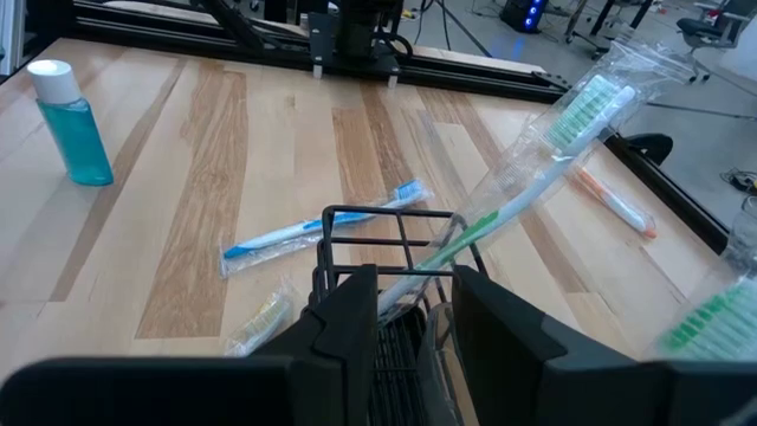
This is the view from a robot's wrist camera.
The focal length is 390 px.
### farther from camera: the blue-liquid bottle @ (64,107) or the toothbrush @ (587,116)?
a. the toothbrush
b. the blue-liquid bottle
b

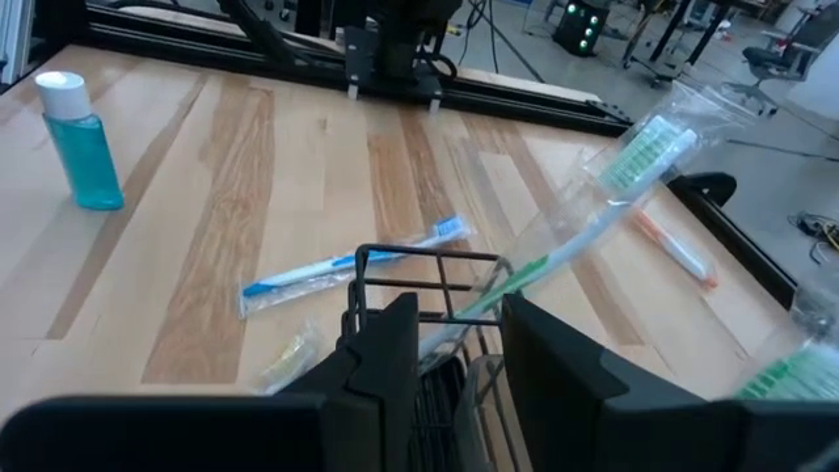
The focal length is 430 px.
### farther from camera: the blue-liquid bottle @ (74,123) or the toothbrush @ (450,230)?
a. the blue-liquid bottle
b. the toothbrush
b

